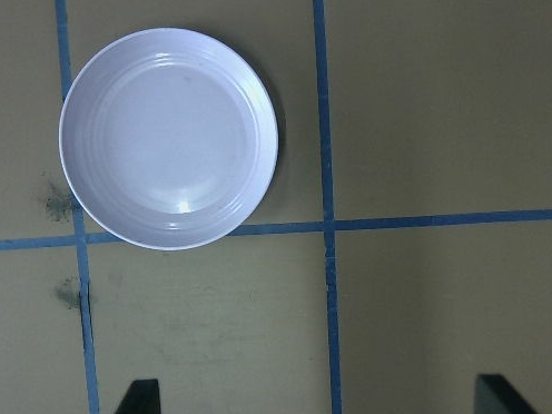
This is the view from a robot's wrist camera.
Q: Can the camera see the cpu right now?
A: no
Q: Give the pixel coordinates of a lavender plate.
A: 169,138
